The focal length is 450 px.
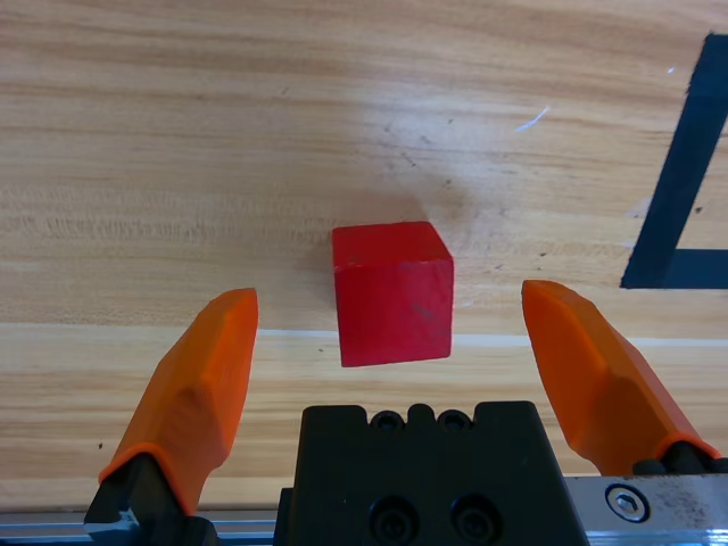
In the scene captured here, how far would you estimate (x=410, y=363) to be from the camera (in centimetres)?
21.3

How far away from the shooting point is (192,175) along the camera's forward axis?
168mm

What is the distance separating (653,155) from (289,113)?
0.145 meters

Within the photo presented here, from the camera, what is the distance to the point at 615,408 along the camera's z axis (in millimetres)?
95

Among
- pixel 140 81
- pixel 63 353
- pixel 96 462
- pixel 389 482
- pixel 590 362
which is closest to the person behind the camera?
pixel 389 482

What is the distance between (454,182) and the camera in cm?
17.7

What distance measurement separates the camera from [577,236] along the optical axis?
0.628 feet

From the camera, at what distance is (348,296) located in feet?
0.487

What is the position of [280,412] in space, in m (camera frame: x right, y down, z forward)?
(-0.040, 0.067, 0.219)

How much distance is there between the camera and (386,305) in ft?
0.493

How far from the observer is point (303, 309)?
196mm

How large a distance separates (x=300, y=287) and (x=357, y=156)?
0.196 ft

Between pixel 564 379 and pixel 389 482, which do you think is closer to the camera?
pixel 389 482

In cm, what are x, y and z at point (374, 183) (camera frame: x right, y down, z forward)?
(0.5, -3.6, 17.5)

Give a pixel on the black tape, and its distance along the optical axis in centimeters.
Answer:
(683,193), 18.7 centimeters

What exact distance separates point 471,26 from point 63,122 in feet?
0.484

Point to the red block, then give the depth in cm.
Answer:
(393, 291), 14.9 cm

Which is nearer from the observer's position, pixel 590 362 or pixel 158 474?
pixel 158 474

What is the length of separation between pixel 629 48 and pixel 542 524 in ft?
0.559
